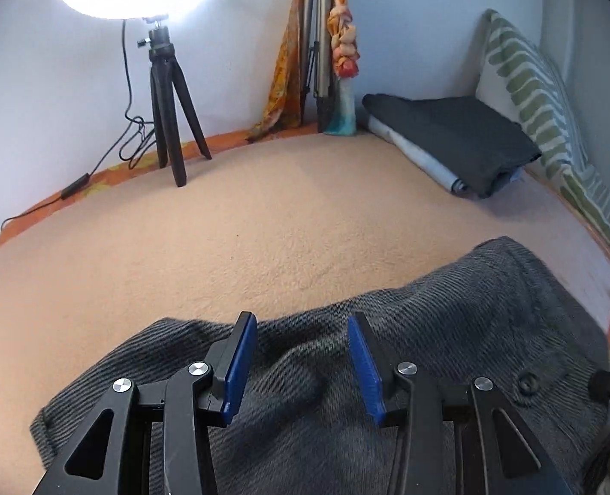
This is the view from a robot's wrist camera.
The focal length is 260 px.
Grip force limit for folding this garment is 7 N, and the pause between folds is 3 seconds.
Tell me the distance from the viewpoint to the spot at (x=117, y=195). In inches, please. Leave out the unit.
11.5
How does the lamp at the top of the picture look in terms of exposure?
Very bright, washed out to white
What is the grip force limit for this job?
7 N
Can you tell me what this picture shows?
A two-jawed black gripper with blue pads is held over a dark grey ribbed garment on a peach-coloured soft surface, with folded cloths, a patterned cushion and a lit lamp on a tripod behind.
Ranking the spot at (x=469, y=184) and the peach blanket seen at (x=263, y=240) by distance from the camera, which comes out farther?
spot at (x=469, y=184)
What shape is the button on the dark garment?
Round
